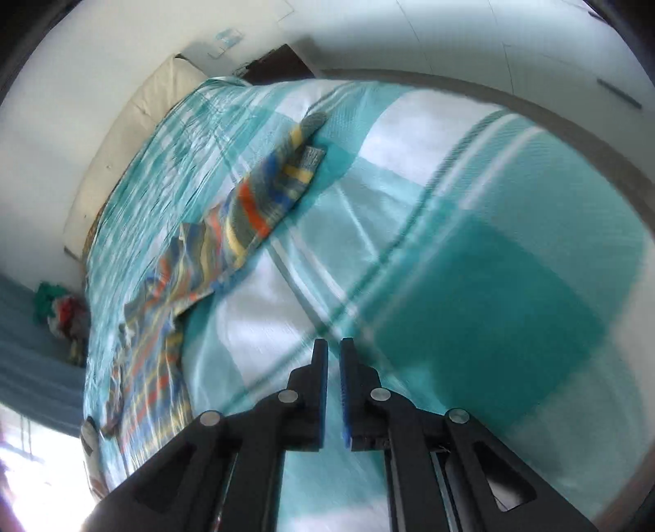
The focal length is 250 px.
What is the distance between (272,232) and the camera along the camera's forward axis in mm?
215

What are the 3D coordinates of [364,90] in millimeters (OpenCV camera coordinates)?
(32, -184, 191)

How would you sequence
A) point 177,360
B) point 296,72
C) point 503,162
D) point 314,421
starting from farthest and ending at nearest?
point 296,72 > point 177,360 > point 503,162 > point 314,421

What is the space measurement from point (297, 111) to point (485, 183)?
24.2 centimetres

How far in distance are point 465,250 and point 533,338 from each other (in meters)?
0.050

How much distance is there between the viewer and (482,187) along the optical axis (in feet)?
0.341

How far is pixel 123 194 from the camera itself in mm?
1074

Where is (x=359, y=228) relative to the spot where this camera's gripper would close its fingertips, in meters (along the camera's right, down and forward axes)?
(0.017, -0.070, 0.029)

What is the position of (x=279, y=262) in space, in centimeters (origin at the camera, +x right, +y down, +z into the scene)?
(-4.1, -1.4, 19.7)

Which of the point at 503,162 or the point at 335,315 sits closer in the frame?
the point at 503,162

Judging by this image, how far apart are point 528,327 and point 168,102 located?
5.915 feet

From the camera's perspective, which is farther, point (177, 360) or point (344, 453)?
point (177, 360)

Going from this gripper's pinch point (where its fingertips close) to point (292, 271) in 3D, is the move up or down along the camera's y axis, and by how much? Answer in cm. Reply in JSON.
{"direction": "up", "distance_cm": 4.3}

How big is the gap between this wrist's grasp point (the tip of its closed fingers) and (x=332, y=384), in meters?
0.020

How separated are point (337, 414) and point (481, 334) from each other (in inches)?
3.27

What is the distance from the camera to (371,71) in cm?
108.0

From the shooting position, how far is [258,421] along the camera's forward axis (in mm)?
65

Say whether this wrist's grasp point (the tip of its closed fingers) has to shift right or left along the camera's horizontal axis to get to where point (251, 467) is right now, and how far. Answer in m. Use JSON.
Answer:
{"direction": "left", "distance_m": 0.021}

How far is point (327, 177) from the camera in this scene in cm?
19.3

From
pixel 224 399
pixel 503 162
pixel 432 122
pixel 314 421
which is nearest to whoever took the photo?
pixel 314 421

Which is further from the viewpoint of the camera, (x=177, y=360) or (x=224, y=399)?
(x=177, y=360)

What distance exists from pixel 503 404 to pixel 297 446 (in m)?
0.078

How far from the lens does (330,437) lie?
0.391 ft

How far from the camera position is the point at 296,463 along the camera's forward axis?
5.02 inches

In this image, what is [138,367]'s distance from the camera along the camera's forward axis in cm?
32.6

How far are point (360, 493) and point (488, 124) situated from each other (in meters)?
0.217

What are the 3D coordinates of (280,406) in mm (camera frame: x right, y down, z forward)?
(-16, 40, 72)
